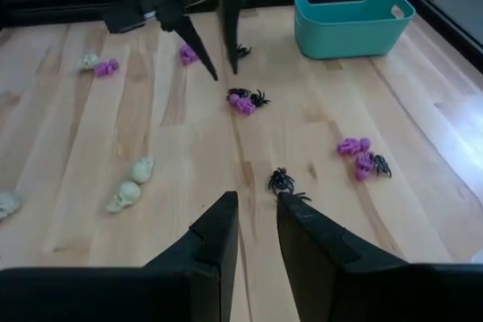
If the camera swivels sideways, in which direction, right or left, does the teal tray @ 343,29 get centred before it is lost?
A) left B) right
B) right
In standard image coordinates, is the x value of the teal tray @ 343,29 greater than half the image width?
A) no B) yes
B) yes
